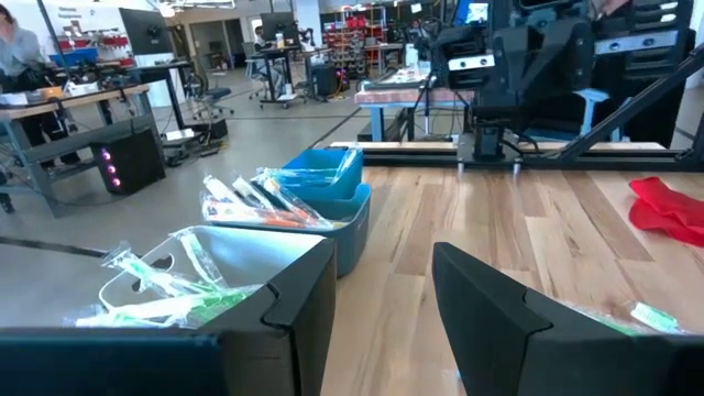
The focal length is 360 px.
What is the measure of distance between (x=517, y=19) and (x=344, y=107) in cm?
481.6

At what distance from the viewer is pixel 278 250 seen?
0.405 meters

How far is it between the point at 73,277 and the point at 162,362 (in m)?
2.590

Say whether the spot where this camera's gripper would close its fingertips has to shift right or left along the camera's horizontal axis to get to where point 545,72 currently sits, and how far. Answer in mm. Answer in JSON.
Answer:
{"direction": "right", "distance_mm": 137}

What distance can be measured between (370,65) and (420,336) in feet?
17.444

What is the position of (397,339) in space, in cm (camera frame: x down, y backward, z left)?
(13.5, -34.8, -4.3)

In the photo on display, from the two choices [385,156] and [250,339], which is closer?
[250,339]

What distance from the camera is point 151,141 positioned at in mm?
3324

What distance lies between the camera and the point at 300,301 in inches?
2.70

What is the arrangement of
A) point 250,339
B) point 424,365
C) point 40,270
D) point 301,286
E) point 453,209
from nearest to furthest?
1. point 250,339
2. point 301,286
3. point 424,365
4. point 453,209
5. point 40,270

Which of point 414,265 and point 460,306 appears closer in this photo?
point 460,306

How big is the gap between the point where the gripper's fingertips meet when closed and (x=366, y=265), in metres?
0.360

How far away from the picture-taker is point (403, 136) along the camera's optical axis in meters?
2.827

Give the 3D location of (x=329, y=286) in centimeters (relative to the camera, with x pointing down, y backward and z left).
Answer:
(2.1, -8.7, 0.6)

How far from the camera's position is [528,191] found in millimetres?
619

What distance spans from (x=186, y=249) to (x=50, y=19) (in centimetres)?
456.6

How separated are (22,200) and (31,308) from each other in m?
2.028

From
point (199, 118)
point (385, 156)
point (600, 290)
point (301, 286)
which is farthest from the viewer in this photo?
point (199, 118)

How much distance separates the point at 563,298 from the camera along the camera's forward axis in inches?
14.91

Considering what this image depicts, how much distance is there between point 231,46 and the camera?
17.103 ft

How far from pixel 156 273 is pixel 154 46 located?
4231 mm

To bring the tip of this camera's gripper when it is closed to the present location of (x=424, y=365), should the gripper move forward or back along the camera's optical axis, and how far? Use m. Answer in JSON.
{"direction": "forward", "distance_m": 0.208}

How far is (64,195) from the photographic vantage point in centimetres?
322.8

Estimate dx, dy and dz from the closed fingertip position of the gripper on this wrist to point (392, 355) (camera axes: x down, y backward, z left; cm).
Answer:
(12.5, -22.1, -2.5)

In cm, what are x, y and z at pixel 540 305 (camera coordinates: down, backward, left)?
(2.0, -6.7, -3.5)

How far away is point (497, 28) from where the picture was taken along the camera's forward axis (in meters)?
0.320

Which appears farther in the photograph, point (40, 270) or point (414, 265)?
point (40, 270)
